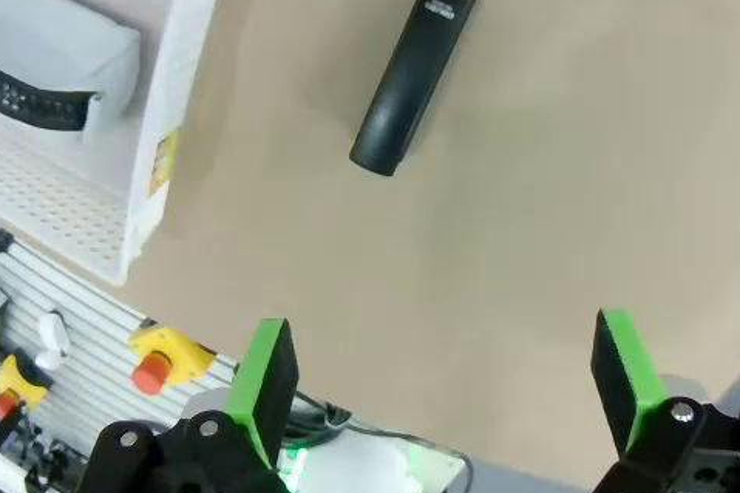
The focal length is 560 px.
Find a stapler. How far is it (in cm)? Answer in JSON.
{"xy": [413, 74], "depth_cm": 29.6}
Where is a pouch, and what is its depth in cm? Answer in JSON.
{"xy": [34, 48], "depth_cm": 31.2}
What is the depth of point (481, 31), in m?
0.329
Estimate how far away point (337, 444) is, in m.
0.595
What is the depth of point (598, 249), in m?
0.377
